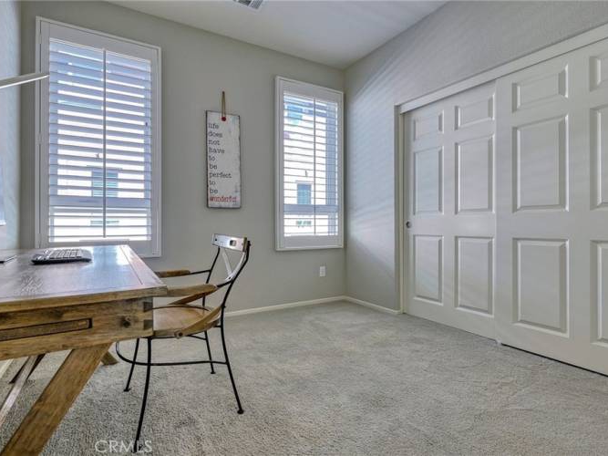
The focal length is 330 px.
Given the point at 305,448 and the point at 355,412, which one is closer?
the point at 305,448

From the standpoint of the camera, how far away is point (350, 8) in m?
2.98

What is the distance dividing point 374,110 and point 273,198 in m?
1.48

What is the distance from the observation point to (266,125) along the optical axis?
11.8 ft

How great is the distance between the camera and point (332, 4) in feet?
9.57

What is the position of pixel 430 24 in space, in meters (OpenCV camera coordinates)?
(1.16, -1.87, 3.07)

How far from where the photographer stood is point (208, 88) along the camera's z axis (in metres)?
3.29

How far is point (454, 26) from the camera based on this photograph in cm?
288

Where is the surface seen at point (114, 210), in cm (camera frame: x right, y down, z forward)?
(-163, -15, 283)

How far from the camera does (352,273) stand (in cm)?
405

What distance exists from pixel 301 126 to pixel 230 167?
1009 mm

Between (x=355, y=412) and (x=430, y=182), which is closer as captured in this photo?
(x=355, y=412)

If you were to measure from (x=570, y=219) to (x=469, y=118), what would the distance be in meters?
1.15

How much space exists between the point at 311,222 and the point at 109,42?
2.55 m

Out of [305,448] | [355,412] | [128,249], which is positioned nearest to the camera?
[305,448]

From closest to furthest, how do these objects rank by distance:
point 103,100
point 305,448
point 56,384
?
point 56,384
point 305,448
point 103,100

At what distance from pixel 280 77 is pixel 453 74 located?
176cm

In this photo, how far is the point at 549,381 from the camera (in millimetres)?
1990

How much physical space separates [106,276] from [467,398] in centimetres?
184

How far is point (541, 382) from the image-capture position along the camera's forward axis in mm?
1978

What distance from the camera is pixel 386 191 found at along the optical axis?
11.7 feet

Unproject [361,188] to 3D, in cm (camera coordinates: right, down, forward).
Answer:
(67, -46, 390)

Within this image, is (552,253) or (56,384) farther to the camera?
(552,253)
